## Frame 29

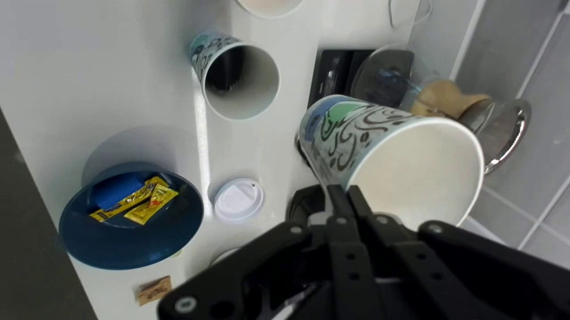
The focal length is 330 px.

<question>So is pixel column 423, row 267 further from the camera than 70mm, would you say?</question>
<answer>Yes</answer>
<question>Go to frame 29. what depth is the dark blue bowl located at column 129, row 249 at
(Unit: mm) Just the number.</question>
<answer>477</answer>
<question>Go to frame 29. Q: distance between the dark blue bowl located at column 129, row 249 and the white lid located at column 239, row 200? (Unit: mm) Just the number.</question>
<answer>194</answer>
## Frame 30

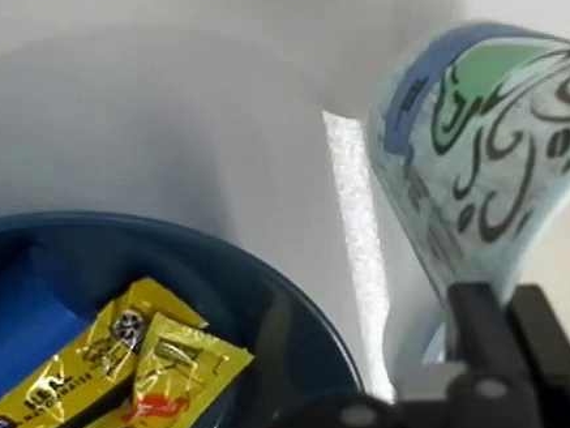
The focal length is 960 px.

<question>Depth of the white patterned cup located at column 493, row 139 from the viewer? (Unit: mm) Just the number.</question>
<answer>181</answer>
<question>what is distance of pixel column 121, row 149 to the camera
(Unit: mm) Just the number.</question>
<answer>300</answer>
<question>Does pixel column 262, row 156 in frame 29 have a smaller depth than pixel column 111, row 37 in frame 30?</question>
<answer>No</answer>
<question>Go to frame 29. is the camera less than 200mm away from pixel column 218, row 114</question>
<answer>No</answer>
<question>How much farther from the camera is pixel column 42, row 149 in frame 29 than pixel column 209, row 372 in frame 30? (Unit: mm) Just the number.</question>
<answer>75</answer>
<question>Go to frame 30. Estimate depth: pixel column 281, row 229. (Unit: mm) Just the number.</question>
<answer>326</answer>
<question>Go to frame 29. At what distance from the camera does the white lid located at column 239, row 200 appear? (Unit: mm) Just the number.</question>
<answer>592</answer>
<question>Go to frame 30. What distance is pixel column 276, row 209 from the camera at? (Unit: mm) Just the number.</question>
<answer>322</answer>
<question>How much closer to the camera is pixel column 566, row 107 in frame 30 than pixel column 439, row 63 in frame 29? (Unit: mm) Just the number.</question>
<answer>372</answer>
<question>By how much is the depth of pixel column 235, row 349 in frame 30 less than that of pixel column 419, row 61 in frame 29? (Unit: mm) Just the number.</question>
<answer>255</answer>
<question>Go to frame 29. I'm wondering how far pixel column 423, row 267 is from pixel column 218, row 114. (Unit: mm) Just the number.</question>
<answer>284</answer>
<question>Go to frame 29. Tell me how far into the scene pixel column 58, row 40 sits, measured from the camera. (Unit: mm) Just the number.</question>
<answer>345</answer>
